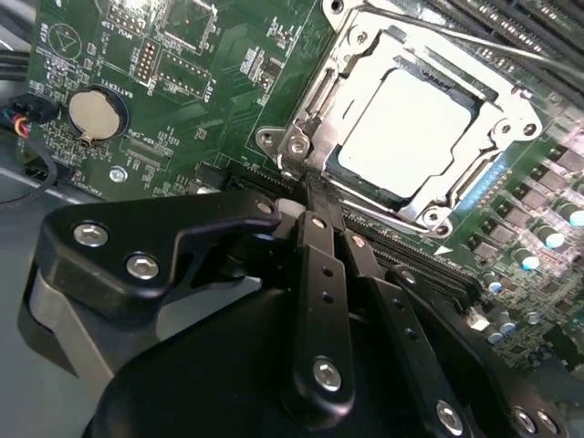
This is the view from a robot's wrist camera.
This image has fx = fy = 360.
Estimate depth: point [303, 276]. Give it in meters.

0.086 meters

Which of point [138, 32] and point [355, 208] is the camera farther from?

point [355, 208]

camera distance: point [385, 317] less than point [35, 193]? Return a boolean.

true

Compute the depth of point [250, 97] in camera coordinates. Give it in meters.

0.146 meters

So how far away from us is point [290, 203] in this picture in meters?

0.130 meters

